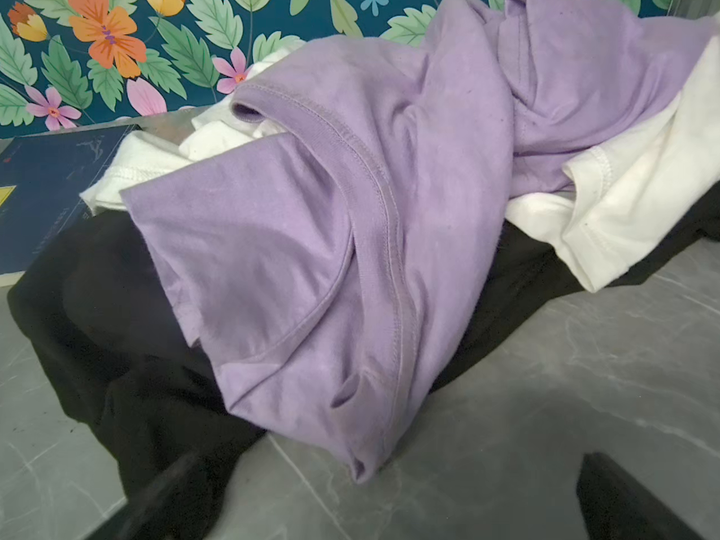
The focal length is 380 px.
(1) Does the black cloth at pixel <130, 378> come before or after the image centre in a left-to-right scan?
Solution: Before
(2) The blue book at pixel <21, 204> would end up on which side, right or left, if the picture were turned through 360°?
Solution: Left
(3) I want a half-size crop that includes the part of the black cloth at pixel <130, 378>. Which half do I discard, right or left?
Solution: Right
